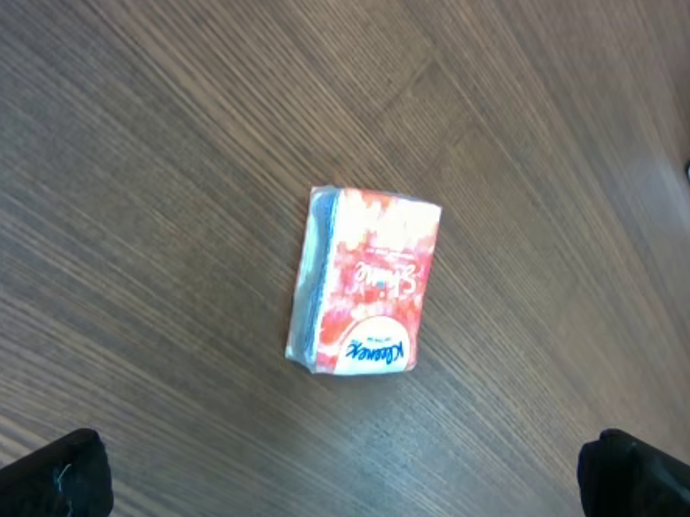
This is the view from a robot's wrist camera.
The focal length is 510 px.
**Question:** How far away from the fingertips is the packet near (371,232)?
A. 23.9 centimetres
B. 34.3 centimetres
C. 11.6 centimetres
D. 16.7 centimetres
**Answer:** C

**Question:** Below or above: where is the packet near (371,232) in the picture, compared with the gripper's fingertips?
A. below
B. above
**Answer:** B

